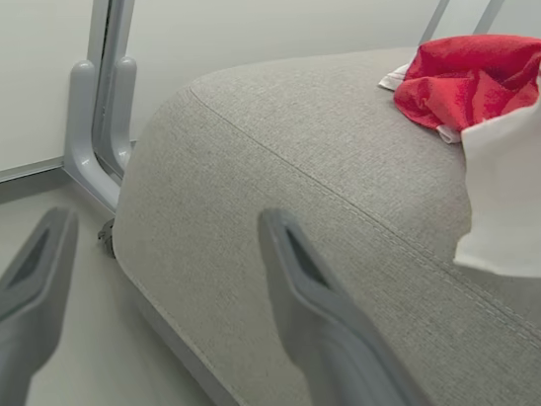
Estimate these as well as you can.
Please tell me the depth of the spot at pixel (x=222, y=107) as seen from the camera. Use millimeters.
Looks like 439 mm.
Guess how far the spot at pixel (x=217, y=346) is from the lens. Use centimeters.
The spot at pixel (x=217, y=346) sits about 44.8 cm away.
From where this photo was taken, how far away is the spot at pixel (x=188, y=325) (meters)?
Depth: 0.471 m.
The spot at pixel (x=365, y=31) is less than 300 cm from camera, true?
yes
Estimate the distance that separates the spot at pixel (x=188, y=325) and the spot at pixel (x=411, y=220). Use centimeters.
Close to 23.8 cm.
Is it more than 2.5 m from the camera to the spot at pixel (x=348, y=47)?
no
